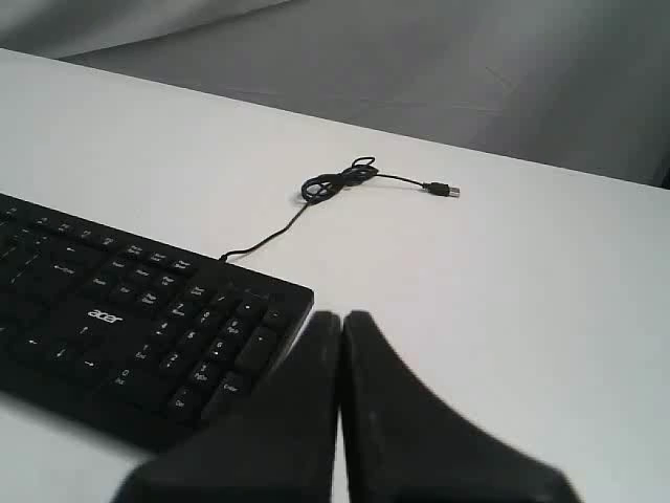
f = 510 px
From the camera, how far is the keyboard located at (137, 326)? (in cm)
~31.5 centimeters
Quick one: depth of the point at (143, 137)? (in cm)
~55.3 centimeters
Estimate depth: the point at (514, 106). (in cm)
~91.0 centimeters
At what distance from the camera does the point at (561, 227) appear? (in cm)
~49.6 centimeters
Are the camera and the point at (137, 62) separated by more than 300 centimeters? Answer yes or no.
no
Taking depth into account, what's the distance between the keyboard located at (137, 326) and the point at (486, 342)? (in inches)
~9.0 inches
